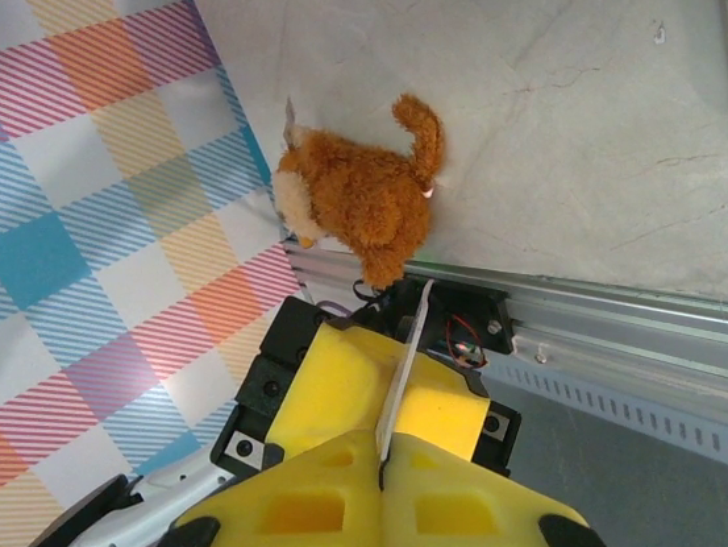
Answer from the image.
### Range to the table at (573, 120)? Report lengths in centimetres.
33.2

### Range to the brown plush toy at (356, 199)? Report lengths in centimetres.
43.6

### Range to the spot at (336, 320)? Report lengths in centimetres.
14.5

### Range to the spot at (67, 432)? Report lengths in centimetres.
64.9

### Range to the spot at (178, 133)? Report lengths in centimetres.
68.2

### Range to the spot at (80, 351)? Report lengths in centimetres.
64.5

